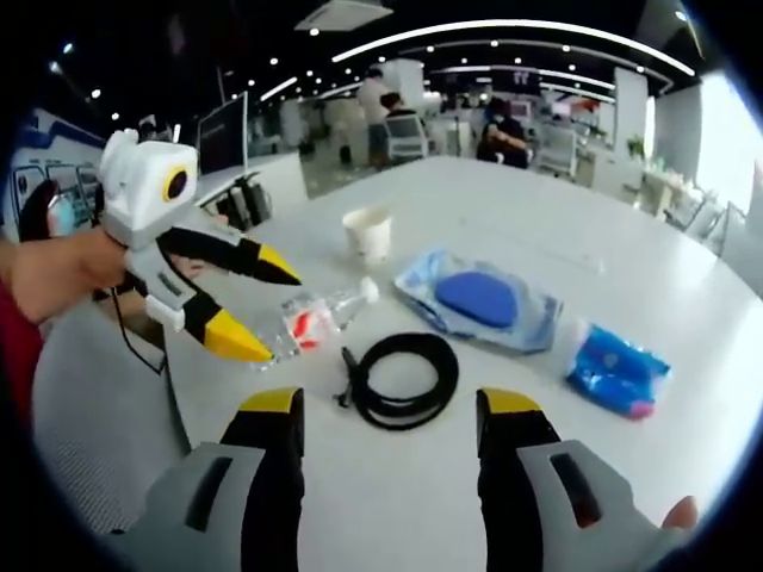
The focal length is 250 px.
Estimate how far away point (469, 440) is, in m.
0.178
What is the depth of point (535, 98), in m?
2.045
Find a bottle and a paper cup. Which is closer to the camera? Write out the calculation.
Bottle: pixel (311, 321), depth ≈ 25.4 cm
Paper cup: pixel (370, 249), depth ≈ 35.6 cm
Depths: 25.4 < 35.6
Closer to the camera: bottle
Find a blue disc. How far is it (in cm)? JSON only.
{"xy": [475, 294], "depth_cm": 30.2}
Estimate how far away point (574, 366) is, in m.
0.193
